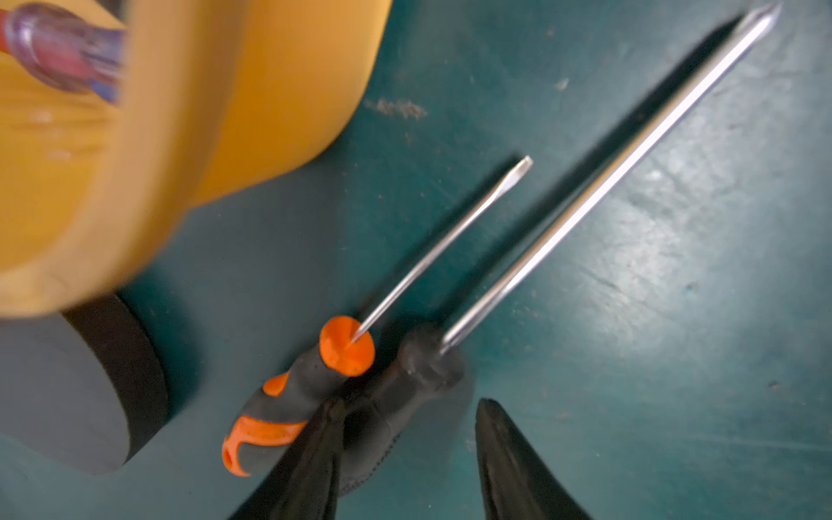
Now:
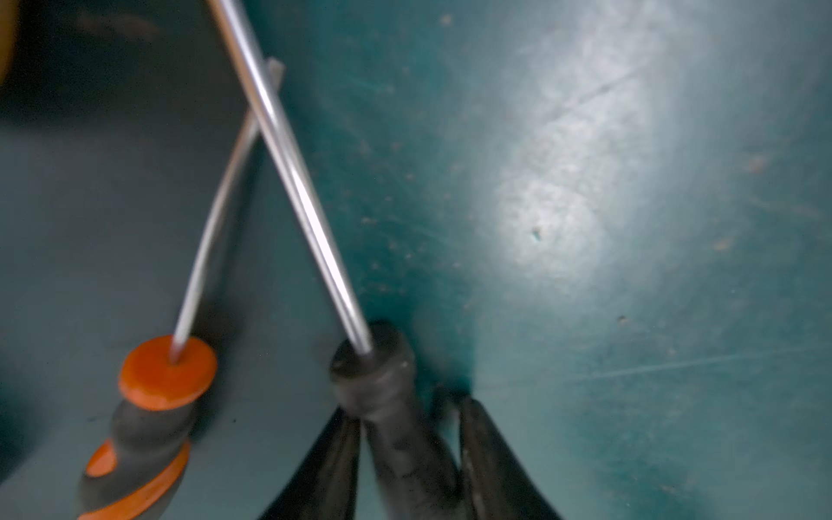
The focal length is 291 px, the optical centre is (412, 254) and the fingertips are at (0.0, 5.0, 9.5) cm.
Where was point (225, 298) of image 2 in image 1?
[403, 314]
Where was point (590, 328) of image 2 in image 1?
[736, 387]
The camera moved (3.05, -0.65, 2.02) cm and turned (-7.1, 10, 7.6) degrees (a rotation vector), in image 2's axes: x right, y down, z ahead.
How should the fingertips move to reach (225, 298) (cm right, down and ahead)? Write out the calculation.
Match in image 1: (403, 314)
Lens distortion: small
Corrected for the turn = (403, 314) rotated by (7.1, -10, -7.6) degrees = (358, 282)
Disparity in x = 358 - 225 = 133 px
Pixels from centre = 358 - 412 = -54 px
Depth = (focal length · move right - pixels from centre · move ahead) / disparity = (291 · 3.05 - (-54) · 2.02) / 133 = (887.55 - (-109.08)) / 133 = 996.63 / 133 = 7.5 cm
Right of the camera = (x - centre x) · depth / focal length = (225 - 412) · 7.5 / 291 = -4.8 cm
Down from the camera = (y - centre y) · depth / focal length = (298 - 254) · 7.5 / 291 = 1.1 cm
From the fingertips = (right, down, depth) - fingertips = (-4.8, 1.1, 7.5) - (0.0, 5.0, 9.5) = (-4.8, -3.9, -2.0) cm
Between the fingers? no
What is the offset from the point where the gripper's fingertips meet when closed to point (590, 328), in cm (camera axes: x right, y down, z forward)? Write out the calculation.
Match in image 1: (736, 387)
Lens distortion: small
Corrected for the turn = (736, 387) rotated by (7.1, -10, -7.6) degrees = (641, 297)
Disparity in x = 641 - 590 = 51 px
Pixels from centre = 641 - 412 = 229 px
Depth = (focal length · move right - pixels from centre · move ahead) / disparity = (291 · 3.05 - 229 · 2.02) / 51 = (887.55 - 462.58) / 51 = 424.97 / 51 = 8.3 cm
Right of the camera = (x - centre x) · depth / focal length = (590 - 412) · 8.3 / 291 = 5.1 cm
Down from the camera = (y - centre y) · depth / focal length = (328 - 254) · 8.3 / 291 = 2.1 cm
From the fingertips = (right, down, depth) - fingertips = (5.1, 2.1, 8.3) - (0.0, 5.0, 9.5) = (5.1, -2.9, -1.2) cm
Between the fingers? no
